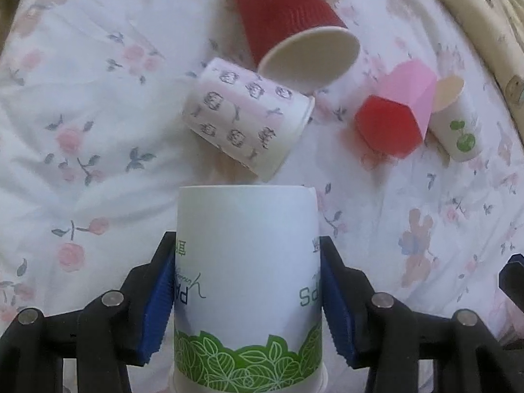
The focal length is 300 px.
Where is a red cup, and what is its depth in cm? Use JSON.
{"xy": [303, 47], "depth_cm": 19.9}
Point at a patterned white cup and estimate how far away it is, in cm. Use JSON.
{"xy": [249, 366], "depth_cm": 7.7}
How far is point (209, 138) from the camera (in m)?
0.197
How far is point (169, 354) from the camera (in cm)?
17.5
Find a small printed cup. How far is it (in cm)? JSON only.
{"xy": [254, 117], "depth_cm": 17.8}
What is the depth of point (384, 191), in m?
0.263
